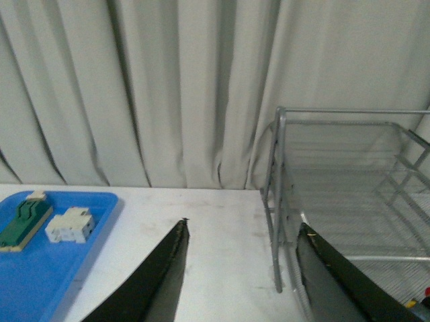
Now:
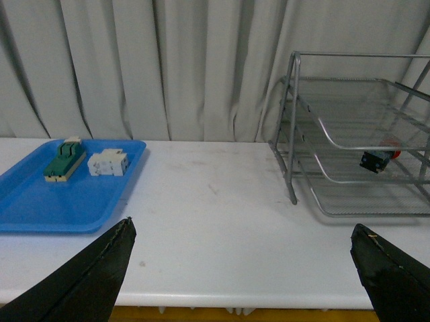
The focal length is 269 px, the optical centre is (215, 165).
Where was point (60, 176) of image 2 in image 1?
[13, 246]
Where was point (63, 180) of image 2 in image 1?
[17, 250]
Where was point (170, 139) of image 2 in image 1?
[150, 185]
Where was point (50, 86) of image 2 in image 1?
[12, 134]
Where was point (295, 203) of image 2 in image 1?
[280, 290]
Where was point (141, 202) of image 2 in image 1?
[98, 284]
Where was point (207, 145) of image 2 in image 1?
[190, 194]
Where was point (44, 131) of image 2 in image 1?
[14, 176]
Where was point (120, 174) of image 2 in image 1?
[82, 241]
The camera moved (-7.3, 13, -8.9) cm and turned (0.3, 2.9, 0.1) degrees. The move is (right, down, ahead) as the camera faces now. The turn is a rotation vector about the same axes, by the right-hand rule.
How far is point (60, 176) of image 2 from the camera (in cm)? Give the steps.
In image 1: (13, 246)
Lens distortion: small
Corrected for the turn = (13, 246) rotated by (-0.3, -2.9, -0.1) degrees = (-9, 251)
Disparity in y = 251 - 176 = 75 px
Pixels from centre = 251 - 165 = 86 px
Depth = (focal length * move down - pixels from centre * move ahead) / disparity = (269 * 13 - 86 * (-8.9)) / 75 = (3497 - (-765.4)) / 75 = 4262.4 / 75 = 56.8 cm
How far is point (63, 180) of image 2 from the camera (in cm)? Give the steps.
In image 1: (17, 250)
Lens distortion: small
Corrected for the turn = (17, 250) rotated by (-0.3, -2.9, -0.1) degrees = (-5, 255)
Disparity in y = 255 - 180 = 75 px
Pixels from centre = 255 - 165 = 90 px
Depth = (focal length * move down - pixels from centre * move ahead) / disparity = (269 * 13 - 90 * (-8.9)) / 75 = (3497 - (-801)) / 75 = 4298 / 75 = 57.3 cm
